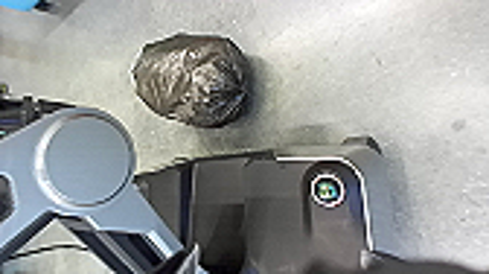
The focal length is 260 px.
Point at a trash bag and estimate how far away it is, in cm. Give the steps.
Location: (190, 71)
Edge pixels: (192, 36), (192, 123)
Span in the image = 123 - 36 = 87 px
True span ≈ 23.8 cm
Distance from the camera = focal length × true span / span in the image = 260 × 23.8 / 87 = 71.1 cm
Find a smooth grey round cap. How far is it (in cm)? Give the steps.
Location: (85, 155)
Edge pixels: (85, 118), (85, 205)
Span in the image = 205 - 118 = 87 px
True span ≈ 10.5 cm
Distance from the camera = focal length × true span / span in the image = 260 × 10.5 / 87 = 31.4 cm
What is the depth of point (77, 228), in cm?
33.7
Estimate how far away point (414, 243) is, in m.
0.592
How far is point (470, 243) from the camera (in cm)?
54.0
